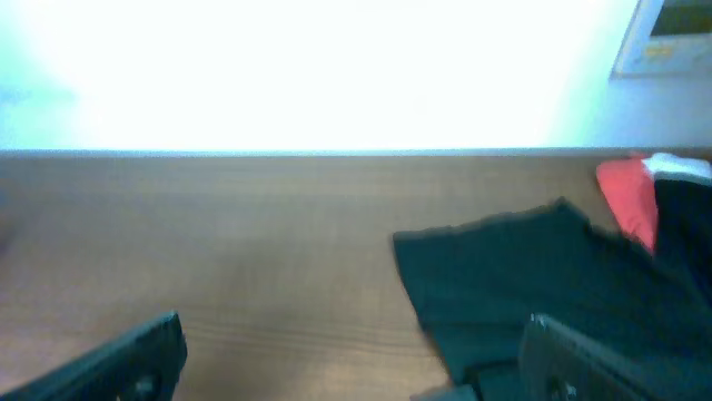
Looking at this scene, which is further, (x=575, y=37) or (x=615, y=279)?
(x=575, y=37)

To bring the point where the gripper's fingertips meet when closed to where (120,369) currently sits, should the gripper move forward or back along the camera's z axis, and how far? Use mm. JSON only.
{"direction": "back", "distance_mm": 25}

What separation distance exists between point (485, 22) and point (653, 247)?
390mm

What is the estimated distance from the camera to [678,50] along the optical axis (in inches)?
20.91

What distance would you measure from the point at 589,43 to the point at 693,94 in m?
0.201

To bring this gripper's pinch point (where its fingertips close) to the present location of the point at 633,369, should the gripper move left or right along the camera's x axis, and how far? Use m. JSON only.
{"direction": "right", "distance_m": 0.050}

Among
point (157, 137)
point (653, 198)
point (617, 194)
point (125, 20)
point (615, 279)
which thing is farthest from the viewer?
point (157, 137)

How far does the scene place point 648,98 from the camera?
1.947 ft

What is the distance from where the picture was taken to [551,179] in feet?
1.939

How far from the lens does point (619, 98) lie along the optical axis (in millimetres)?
600

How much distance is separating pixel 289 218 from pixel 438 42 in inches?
14.53

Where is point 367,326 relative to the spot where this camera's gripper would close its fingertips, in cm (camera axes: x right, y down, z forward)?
(1.7, 11.0, 31.5)

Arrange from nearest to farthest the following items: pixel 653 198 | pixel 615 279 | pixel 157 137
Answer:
pixel 615 279 → pixel 653 198 → pixel 157 137

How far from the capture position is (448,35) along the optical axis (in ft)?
1.873

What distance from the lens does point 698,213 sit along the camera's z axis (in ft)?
1.480

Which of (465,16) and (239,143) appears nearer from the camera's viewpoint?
(465,16)

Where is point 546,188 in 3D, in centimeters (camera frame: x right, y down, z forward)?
(31.2, -1.7, 57.7)

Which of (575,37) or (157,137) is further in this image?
(157,137)

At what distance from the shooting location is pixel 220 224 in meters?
0.565

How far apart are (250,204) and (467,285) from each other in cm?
36.0

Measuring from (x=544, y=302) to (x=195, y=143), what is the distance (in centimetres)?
68.5

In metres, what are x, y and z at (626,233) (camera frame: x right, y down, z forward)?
(0.372, 0.046, 0.486)

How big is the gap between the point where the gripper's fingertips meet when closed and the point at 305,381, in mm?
314

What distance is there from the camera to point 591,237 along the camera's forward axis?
0.481m

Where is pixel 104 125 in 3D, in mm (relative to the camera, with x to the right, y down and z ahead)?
(-518, -154, 745)

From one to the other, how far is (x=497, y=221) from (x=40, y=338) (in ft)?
1.988

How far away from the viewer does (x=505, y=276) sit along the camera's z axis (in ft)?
1.459
